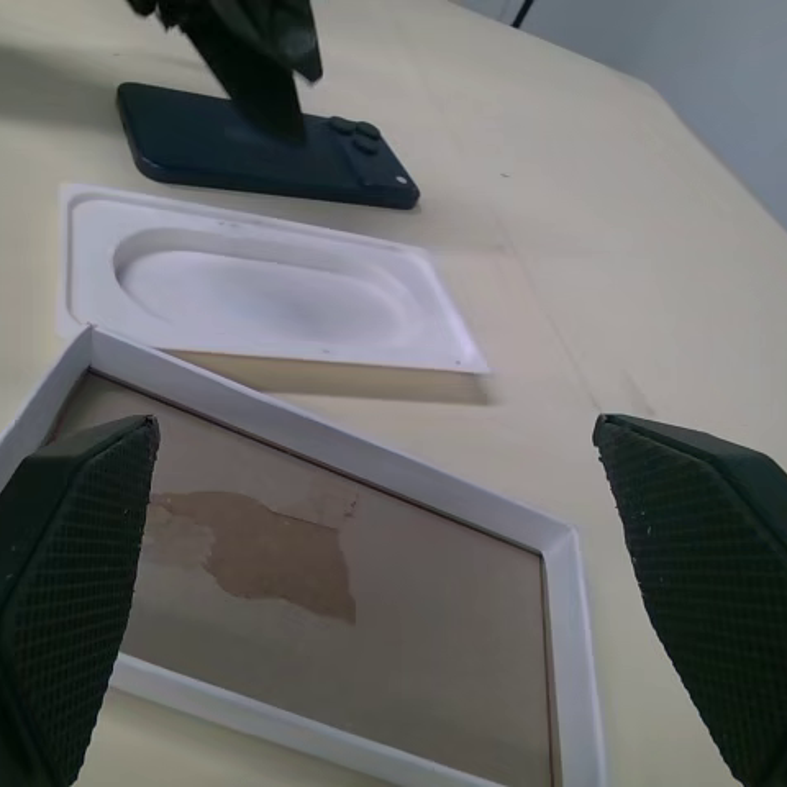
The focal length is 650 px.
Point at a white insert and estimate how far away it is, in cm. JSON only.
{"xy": [174, 274], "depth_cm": 27.1}
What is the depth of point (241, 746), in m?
0.155
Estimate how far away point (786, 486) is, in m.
0.072
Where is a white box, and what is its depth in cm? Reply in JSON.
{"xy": [112, 356], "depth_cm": 21.6}
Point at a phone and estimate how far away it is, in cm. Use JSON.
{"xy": [335, 171], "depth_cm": 35.7}
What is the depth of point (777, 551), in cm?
6.4
